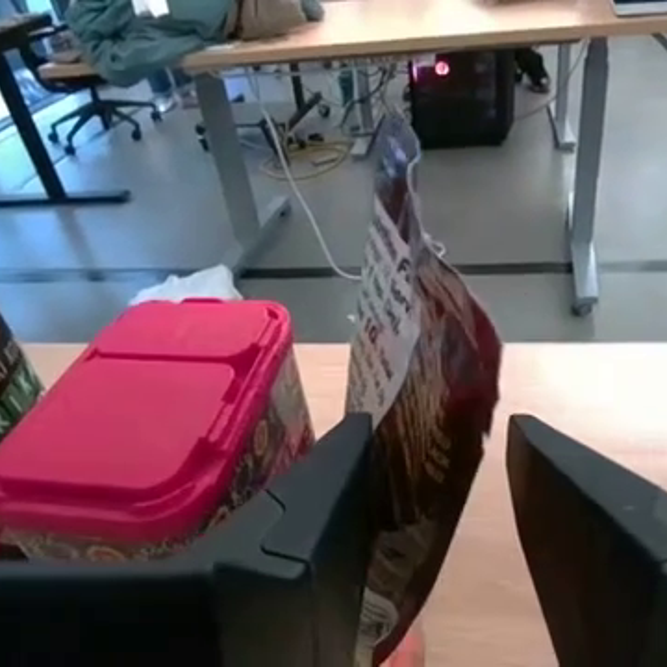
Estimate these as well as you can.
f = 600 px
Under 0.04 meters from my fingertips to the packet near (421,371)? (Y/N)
Y.
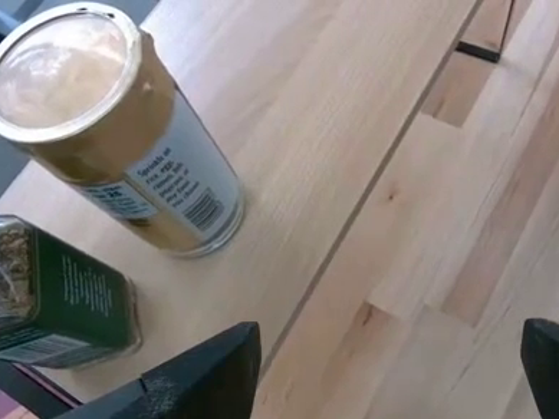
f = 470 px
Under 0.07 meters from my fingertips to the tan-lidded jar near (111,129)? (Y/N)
N.
